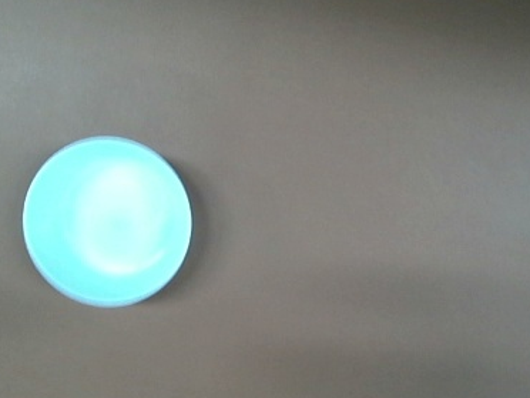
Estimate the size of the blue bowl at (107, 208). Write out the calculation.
True size ≈ 12.6 cm
Edges: (107, 137), (107, 305)
Apparent size = 305 - 137 = 168 px
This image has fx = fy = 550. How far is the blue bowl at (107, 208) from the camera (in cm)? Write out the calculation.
Distance = focal length · true size / apparent size = 550 · 12.6 / 168 = 41.2 cm
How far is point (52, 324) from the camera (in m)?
0.447
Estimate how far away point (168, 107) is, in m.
0.435
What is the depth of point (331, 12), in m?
0.434
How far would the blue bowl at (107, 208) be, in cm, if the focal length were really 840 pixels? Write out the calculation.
Distance = focal length · true size / apparent size = 840 · 12.6 / 168 = 63.0 cm
